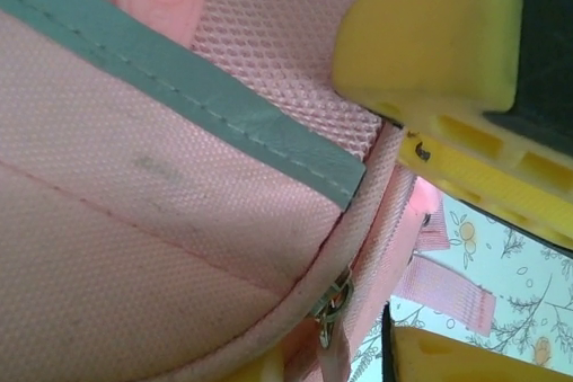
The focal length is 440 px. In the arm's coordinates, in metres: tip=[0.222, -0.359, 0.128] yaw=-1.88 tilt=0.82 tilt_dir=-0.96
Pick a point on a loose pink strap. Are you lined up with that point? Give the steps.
Loose pink strap: pixel (446, 292)
Where the gripper would land if it went straight down: (196, 305)
Gap right in the image ≈ 0.146 m
Gap up in the image ≈ -0.002 m
Image right, in the arm's axes = (cos(yaw), sin(yaw)) = (cos(-1.88), sin(-1.88)) = (-0.304, -0.953)
Image up, in the arm's axes = (-sin(yaw), cos(yaw)) = (0.953, -0.304)
Move = gap right · image right + gap up · image up = 0.146 · (-0.304, -0.953) + (-0.002) · (0.953, -0.304) = (-0.046, -0.139) m
Goal = tip + move = (0.222, -0.359) + (-0.046, -0.139) = (0.176, -0.498) m
Distance to move = √((-0.046)² + (-0.139)²) = 0.146 m
Lined up (within 0.02 m)? 0.146 ≥ 0.02, so no
